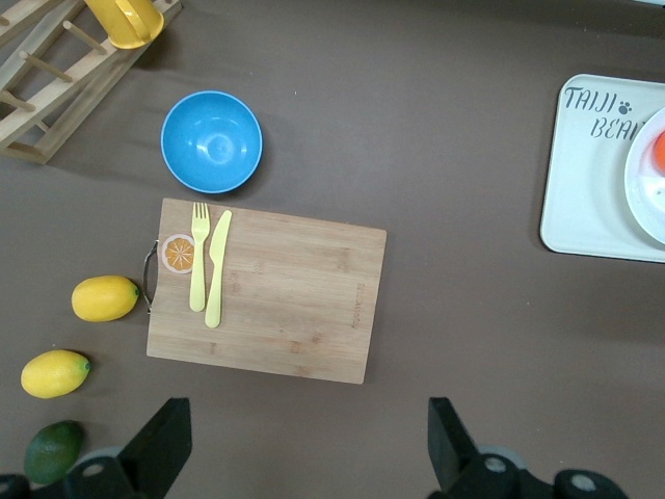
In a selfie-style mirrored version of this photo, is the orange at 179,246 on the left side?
no
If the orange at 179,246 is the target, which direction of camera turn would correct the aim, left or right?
left
